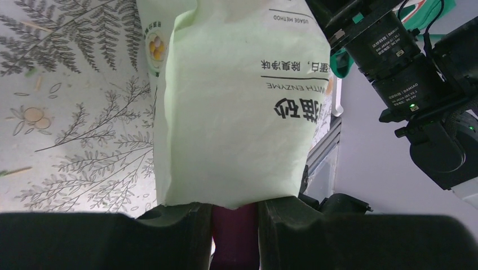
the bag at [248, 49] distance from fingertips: 7 centimetres
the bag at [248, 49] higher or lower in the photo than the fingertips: higher
